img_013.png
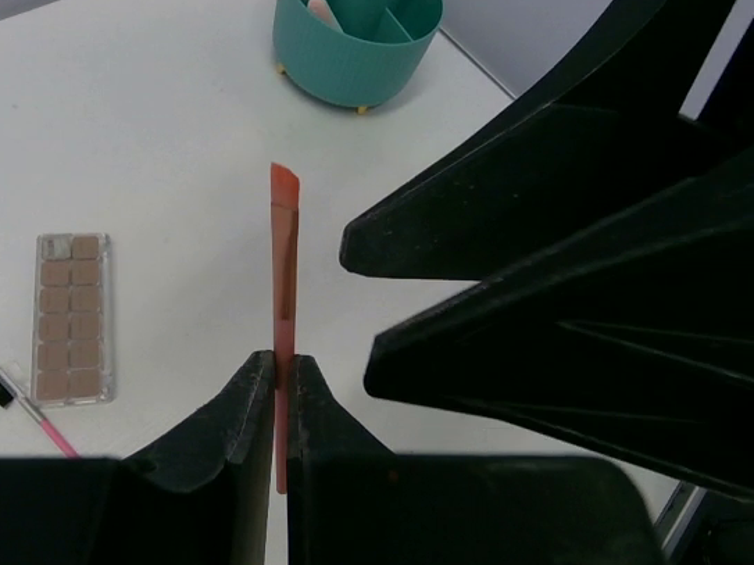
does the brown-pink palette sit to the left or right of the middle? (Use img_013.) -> Left.
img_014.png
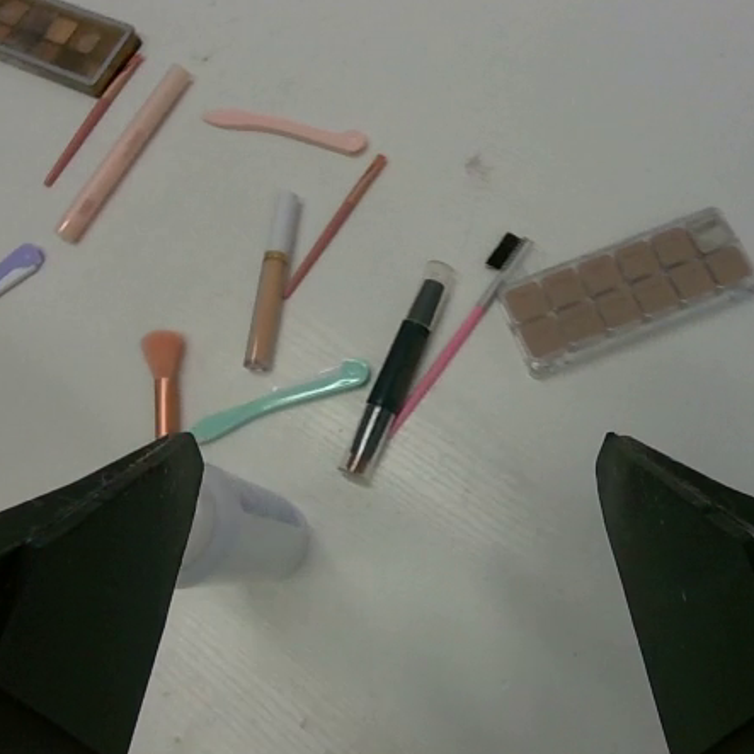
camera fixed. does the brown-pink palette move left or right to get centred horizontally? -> Left.
